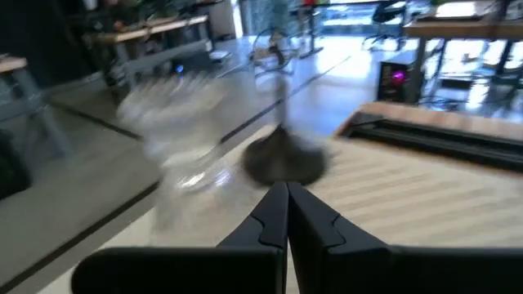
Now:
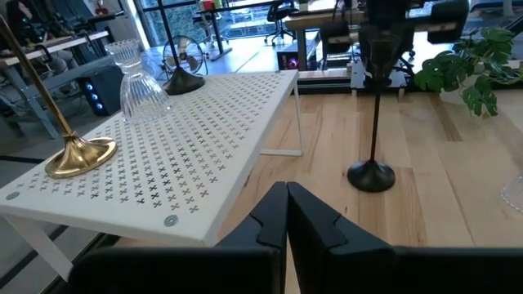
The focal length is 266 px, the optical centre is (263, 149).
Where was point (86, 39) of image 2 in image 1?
[186, 23]
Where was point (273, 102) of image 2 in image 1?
out of view
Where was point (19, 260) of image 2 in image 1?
[85, 228]
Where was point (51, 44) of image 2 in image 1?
[157, 24]
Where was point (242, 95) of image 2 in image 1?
hidden
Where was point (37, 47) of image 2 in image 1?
[145, 27]
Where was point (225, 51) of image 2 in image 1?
[315, 50]
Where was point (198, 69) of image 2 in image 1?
[284, 66]
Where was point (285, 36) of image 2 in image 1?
[387, 41]
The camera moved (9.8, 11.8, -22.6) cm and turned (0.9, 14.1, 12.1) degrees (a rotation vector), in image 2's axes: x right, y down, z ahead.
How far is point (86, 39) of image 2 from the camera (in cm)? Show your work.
Match in image 1: (186, 23)
Lens distortion: small
Without the rotation = (186, 23) rotated by (-0.9, -14.1, -12.1) degrees = (80, 41)
Disparity in x = 80 - 86 = -6 px, too small to triangulate
Depth ≈ 334.4 cm
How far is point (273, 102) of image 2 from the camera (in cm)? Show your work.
Match in image 1: out of view, so can't triangulate
Depth ≈ 32.9 cm
